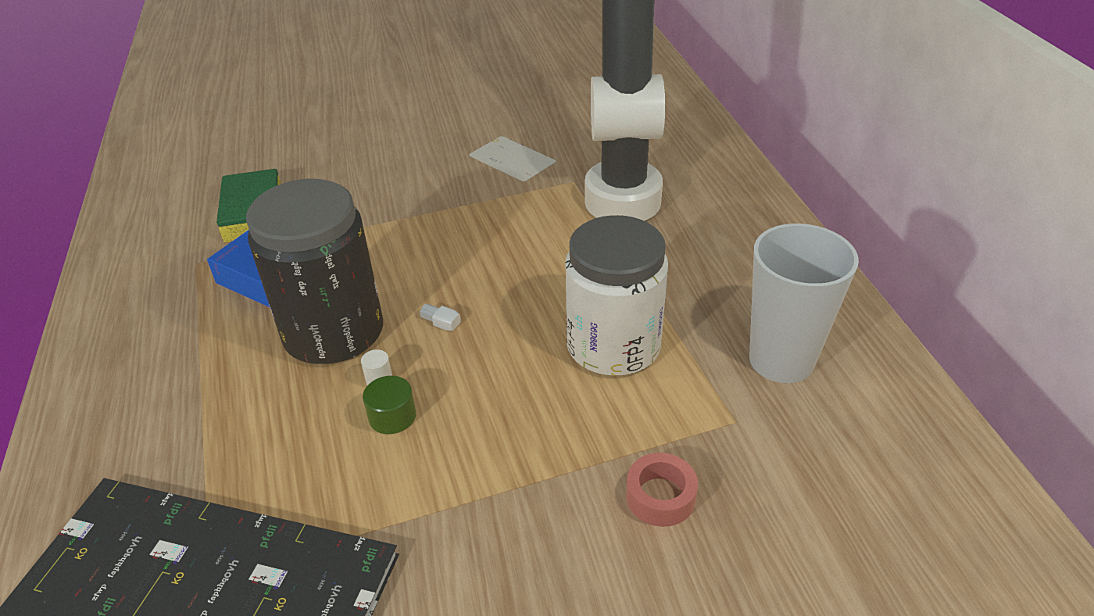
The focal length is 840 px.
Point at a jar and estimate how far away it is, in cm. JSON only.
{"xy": [316, 270], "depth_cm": 62.6}
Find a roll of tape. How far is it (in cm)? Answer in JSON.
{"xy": [659, 507], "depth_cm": 56.1}
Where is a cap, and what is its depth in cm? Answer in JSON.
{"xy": [375, 365], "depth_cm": 65.9}
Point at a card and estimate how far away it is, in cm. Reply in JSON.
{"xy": [513, 159], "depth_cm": 92.9}
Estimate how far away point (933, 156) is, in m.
0.856
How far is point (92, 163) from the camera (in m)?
2.229
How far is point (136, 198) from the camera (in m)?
0.892
